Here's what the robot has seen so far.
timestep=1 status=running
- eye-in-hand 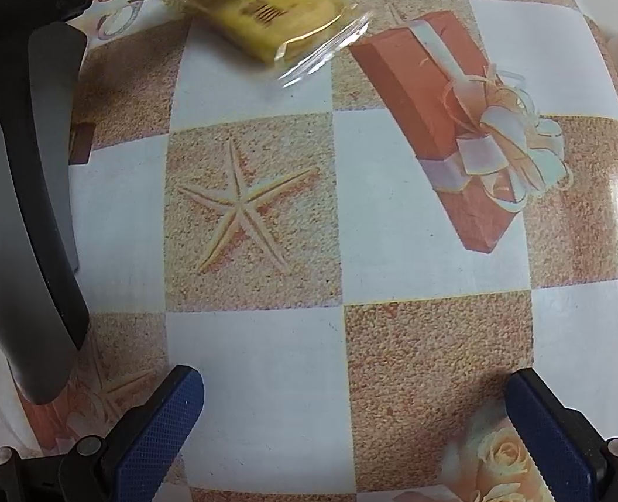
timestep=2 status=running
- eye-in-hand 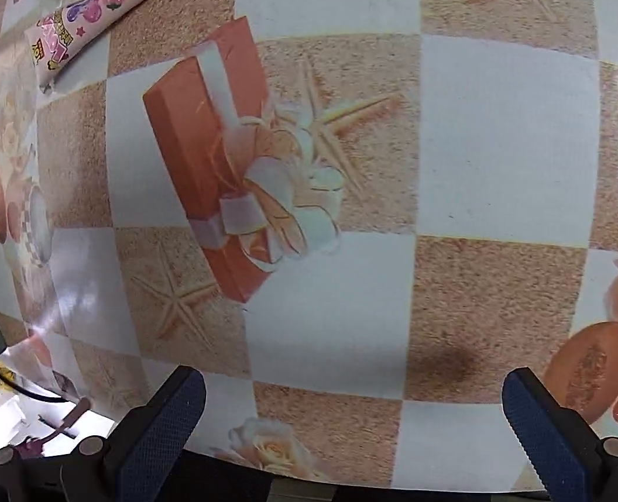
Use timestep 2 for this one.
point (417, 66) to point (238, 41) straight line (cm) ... 9.0
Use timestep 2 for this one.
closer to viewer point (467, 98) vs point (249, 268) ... point (467, 98)
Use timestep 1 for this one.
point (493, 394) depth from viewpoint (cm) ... 10.8
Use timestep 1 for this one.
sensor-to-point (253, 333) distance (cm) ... 12.0
